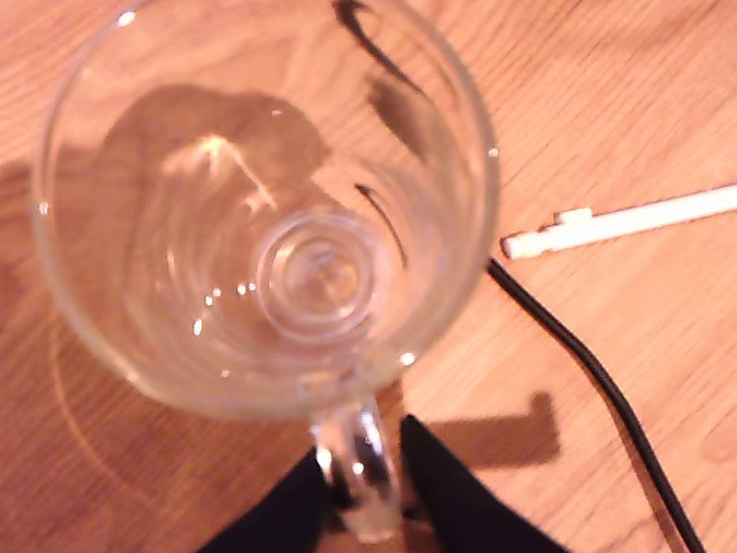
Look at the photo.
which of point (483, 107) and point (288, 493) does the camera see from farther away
point (483, 107)

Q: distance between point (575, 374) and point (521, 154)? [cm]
about 7.5 cm

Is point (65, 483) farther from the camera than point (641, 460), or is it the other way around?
point (641, 460)

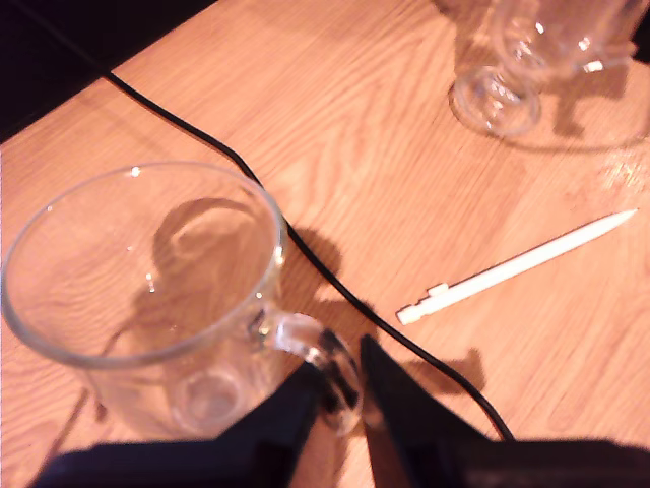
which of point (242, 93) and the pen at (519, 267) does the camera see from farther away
point (242, 93)

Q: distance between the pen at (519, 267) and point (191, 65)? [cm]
about 23.6 cm

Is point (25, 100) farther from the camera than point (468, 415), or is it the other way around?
point (25, 100)

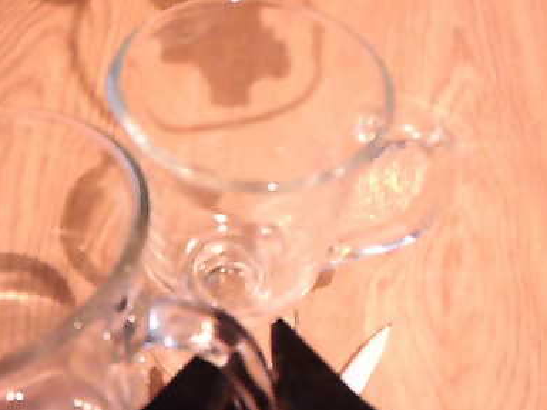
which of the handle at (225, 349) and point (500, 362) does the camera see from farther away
point (500, 362)

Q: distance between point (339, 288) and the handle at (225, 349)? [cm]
about 13.0 cm

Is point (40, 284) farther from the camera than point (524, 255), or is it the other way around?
point (524, 255)

